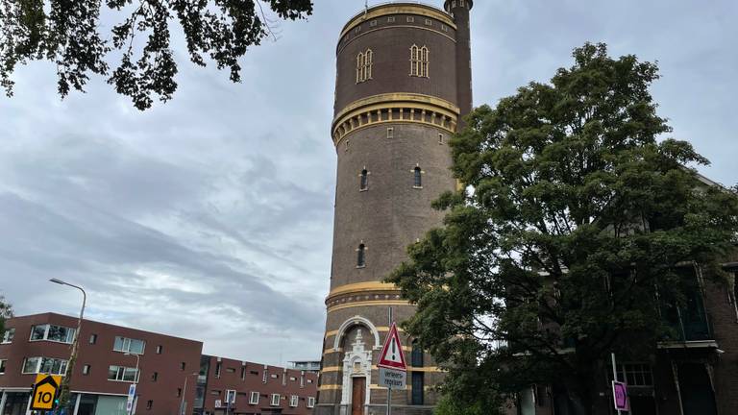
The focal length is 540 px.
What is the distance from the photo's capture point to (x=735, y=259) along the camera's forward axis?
21359 millimetres

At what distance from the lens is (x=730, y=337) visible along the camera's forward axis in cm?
2067

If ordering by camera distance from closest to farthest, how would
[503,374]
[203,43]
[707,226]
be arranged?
1. [203,43]
2. [707,226]
3. [503,374]

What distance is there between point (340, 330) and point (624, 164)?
73.2 ft

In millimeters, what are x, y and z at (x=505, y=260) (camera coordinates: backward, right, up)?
(-17500, 4419, -1721)

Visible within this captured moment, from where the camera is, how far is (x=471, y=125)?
856 inches

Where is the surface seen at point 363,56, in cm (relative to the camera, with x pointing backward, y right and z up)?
(-4038, -39, 1127)

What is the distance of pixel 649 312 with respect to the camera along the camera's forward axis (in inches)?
645

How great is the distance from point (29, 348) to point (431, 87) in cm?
4458

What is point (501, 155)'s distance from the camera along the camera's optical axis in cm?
1828

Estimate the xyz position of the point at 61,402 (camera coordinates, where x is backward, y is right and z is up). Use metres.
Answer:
(-27.16, -15.42, -9.74)

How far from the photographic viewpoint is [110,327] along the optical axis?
5588 cm

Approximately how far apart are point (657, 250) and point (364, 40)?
1187 inches

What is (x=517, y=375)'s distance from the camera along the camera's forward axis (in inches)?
725

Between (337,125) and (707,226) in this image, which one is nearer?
(707,226)

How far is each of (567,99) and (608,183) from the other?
363cm

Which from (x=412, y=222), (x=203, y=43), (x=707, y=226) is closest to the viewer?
(x=203, y=43)

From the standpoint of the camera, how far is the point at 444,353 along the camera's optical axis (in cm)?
1891

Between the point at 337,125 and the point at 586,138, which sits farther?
the point at 337,125

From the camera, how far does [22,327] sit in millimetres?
52219

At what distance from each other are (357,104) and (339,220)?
834 centimetres

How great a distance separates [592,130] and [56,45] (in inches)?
590

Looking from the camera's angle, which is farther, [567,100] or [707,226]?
[567,100]
